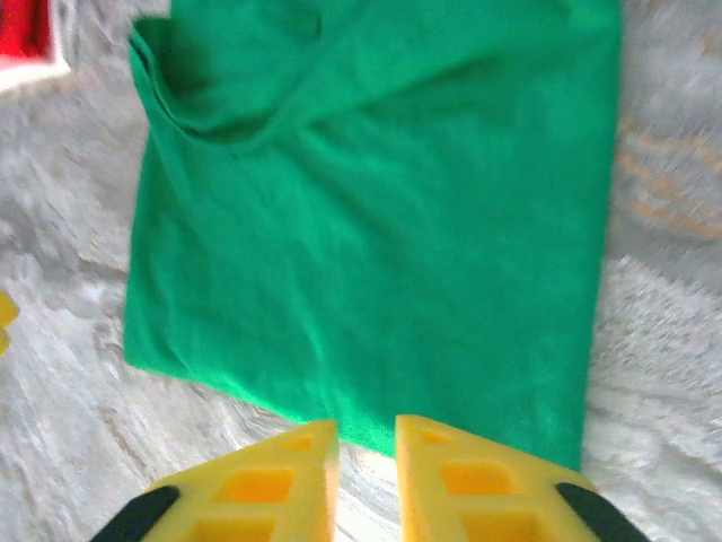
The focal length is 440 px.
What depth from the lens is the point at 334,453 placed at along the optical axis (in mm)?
83

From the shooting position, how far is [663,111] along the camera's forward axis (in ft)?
0.470

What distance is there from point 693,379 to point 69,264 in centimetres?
41.7

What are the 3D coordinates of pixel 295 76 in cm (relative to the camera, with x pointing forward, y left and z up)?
(20.8, 3.2, 9.3)

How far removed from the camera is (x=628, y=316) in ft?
0.496

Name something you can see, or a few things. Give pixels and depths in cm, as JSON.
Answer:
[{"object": "green t-shirt", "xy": [372, 226], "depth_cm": 18.8}]

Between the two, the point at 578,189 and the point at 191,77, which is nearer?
the point at 578,189

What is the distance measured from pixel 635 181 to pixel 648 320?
1.87 inches

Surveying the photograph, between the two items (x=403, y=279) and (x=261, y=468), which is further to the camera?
(x=403, y=279)

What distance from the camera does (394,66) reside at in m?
0.182

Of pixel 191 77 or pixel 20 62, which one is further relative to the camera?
pixel 20 62

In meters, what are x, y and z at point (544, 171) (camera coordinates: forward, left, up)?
(0.159, -0.066, 0.036)

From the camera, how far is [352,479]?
0.216 meters

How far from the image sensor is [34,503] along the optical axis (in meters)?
0.414

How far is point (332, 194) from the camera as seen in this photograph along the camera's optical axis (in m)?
0.197

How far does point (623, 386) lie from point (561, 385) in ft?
0.066

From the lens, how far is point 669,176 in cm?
14.3

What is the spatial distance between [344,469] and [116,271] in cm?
22.6
